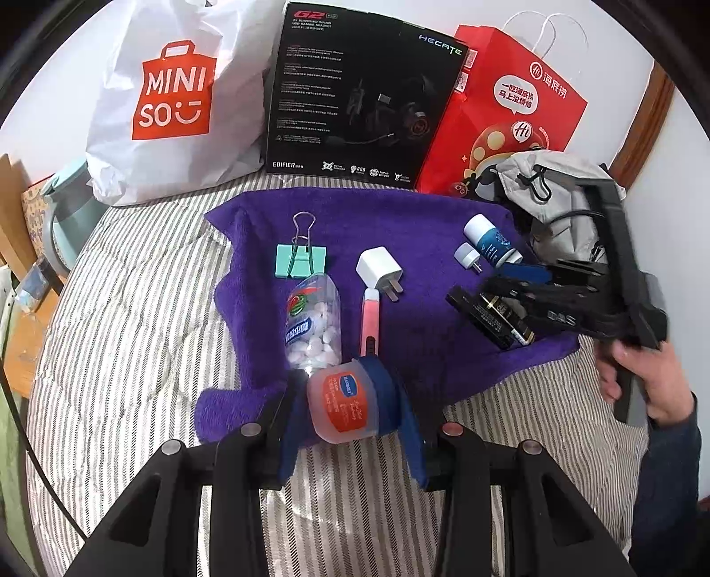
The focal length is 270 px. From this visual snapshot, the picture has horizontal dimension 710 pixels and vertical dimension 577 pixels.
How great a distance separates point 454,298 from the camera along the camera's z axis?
237 mm

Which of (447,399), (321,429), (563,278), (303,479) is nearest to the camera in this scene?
(321,429)

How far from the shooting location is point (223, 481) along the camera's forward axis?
54mm

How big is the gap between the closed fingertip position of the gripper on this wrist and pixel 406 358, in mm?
85

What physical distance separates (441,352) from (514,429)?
0.099m

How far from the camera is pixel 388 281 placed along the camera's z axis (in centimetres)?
22.1

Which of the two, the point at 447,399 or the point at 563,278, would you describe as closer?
the point at 447,399

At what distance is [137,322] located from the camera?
0.177 metres

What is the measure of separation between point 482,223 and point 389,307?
170 millimetres

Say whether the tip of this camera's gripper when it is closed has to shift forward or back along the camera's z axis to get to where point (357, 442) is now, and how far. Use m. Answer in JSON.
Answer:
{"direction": "forward", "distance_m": 0.035}

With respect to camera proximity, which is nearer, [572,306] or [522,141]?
[572,306]

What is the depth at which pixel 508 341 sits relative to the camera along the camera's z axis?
22.3 cm

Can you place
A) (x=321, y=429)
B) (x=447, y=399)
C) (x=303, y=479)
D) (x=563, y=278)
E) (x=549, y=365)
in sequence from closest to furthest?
(x=321, y=429) < (x=303, y=479) < (x=447, y=399) < (x=563, y=278) < (x=549, y=365)

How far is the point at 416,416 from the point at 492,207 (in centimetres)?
33.8

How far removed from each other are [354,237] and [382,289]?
0.245 ft

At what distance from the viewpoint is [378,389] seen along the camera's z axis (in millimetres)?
106

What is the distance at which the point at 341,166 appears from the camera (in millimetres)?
324

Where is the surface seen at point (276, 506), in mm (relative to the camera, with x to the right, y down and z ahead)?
(-46, 122, 131)

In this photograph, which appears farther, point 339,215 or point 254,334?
point 339,215

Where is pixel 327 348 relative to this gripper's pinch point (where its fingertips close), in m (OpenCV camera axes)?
(-0.015, -0.010, 0.037)

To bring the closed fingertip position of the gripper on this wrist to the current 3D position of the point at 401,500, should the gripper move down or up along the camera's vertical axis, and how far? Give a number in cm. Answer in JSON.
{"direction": "down", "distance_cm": 9.3}

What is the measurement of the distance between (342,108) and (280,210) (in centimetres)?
15.2

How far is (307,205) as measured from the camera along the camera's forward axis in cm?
25.3

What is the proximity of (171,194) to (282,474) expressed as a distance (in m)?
0.327

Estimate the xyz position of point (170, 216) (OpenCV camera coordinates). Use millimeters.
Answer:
(-205, -103, 247)

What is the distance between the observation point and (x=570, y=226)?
0.893 ft

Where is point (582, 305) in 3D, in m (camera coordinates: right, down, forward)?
(0.162, -0.002, 0.140)
